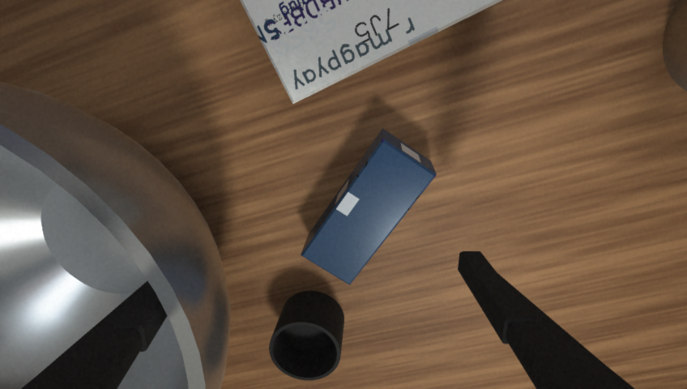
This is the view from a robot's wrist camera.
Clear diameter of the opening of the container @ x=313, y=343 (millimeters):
28
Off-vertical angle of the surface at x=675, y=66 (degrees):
4
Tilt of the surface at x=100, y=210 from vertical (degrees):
90
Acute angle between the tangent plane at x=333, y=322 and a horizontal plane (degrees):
89
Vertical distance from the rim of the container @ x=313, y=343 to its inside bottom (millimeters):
17
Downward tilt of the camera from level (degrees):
69
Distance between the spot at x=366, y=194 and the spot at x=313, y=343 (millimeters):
85
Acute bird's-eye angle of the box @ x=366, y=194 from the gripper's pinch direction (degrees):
57
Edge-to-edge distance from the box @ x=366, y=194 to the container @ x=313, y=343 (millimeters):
21
